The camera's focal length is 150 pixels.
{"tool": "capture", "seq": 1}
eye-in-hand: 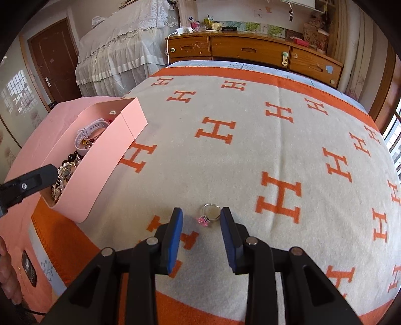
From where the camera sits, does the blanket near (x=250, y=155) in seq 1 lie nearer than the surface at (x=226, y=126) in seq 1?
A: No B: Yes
B
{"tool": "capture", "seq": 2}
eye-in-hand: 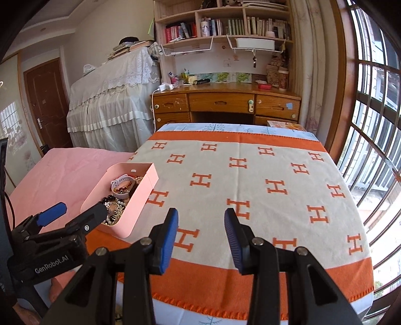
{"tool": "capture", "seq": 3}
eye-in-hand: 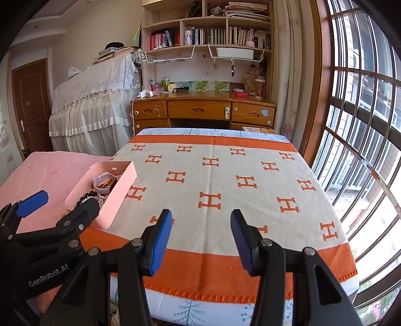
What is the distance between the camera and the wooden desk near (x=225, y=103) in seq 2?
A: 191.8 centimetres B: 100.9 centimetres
B
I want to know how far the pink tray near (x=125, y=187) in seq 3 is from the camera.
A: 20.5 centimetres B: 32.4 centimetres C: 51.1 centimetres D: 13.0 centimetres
B
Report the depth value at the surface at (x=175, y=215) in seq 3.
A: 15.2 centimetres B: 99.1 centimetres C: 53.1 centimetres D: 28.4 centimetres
D
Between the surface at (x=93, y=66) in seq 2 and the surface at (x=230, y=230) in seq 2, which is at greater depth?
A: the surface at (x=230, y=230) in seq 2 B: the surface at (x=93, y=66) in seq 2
B
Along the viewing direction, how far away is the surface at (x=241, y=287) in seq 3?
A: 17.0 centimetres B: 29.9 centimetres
A
